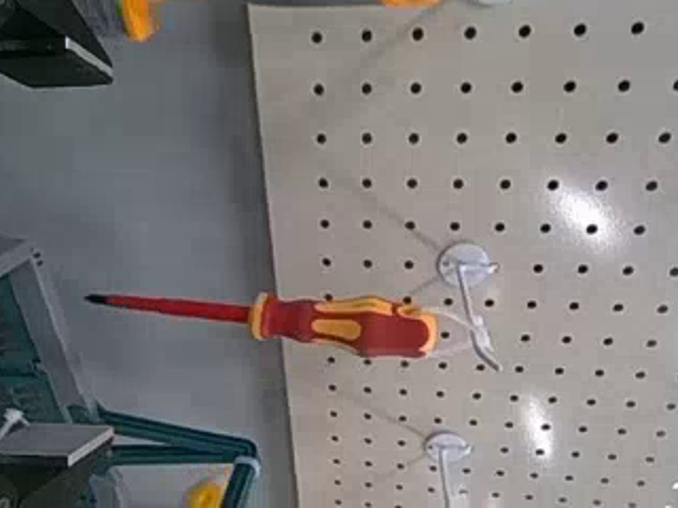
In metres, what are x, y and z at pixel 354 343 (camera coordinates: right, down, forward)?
(0.008, 0.047, 0.238)

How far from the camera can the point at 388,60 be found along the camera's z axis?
10.45 inches

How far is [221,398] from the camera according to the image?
439mm

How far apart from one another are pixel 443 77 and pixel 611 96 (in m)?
0.094

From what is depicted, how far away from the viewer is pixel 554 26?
0.812 ft

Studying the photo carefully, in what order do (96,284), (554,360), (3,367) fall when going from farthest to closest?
(96,284), (554,360), (3,367)

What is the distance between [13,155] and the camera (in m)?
0.355

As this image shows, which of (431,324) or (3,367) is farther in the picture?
(3,367)

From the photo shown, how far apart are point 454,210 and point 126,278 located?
276 millimetres

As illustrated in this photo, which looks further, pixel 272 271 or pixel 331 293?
pixel 272 271

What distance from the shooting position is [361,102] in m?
0.277

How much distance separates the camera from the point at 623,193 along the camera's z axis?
0.924ft

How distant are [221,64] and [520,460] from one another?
1.283 ft

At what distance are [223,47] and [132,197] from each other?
137 millimetres

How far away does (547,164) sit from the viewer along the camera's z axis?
0.279m

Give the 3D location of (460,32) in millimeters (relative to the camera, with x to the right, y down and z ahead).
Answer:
(67, -123, 254)

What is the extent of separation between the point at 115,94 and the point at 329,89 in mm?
159

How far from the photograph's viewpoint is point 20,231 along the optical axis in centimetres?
38.6

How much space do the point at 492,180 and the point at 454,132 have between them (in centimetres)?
4.0

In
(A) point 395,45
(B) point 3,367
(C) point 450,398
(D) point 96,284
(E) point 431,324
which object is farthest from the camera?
(D) point 96,284

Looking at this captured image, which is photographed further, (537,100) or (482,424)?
(482,424)

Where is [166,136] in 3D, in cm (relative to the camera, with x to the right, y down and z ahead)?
(-12.5, -8.5, 33.2)

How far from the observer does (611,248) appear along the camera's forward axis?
0.298m
